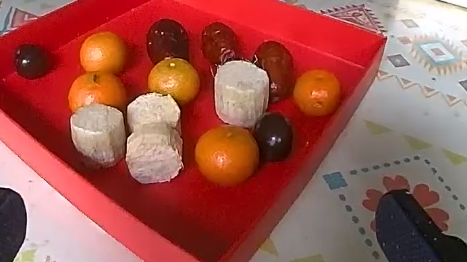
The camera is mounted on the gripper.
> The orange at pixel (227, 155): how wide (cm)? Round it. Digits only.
3
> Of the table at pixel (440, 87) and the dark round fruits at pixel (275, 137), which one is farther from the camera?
table
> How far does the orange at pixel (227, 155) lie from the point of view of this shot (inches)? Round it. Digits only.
8
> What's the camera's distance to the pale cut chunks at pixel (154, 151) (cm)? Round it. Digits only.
21
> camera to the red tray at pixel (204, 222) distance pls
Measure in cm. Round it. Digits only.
20
